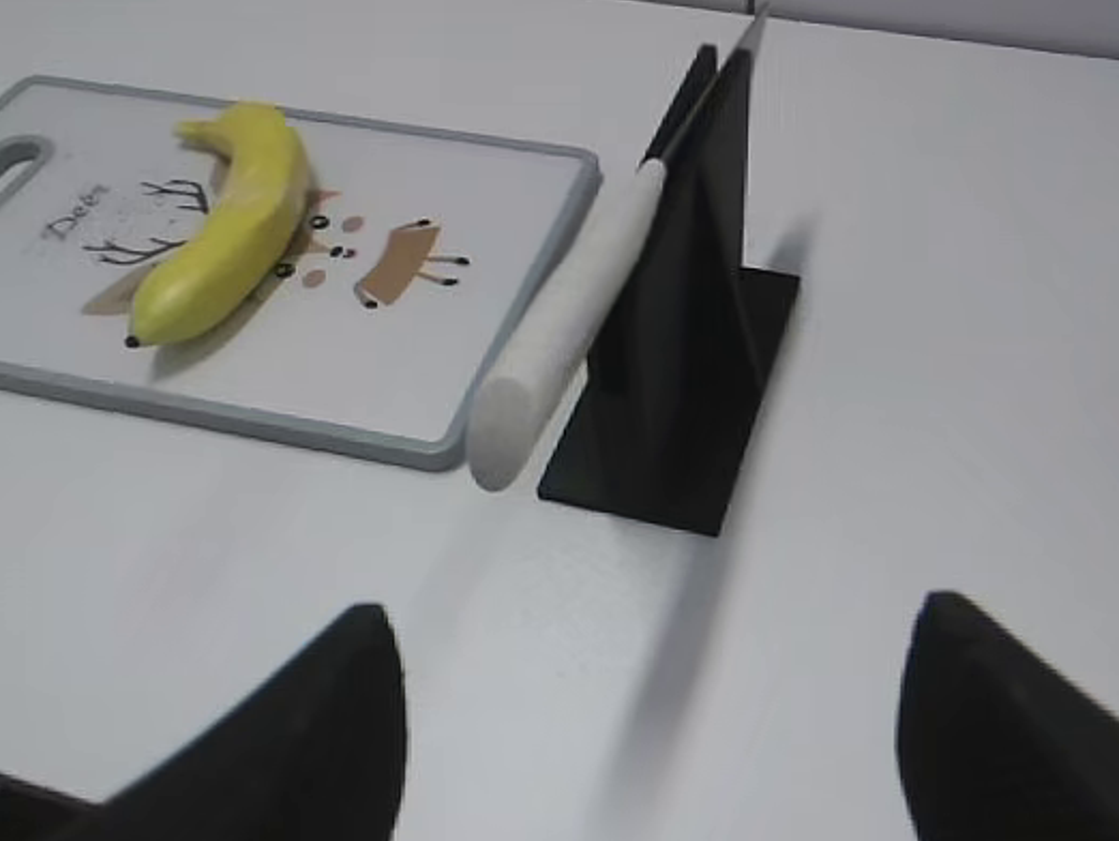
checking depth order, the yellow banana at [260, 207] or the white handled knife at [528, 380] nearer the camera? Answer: the white handled knife
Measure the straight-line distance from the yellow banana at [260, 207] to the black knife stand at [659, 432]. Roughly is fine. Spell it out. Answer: twenty-four centimetres
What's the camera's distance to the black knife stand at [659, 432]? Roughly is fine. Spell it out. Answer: forty-one centimetres
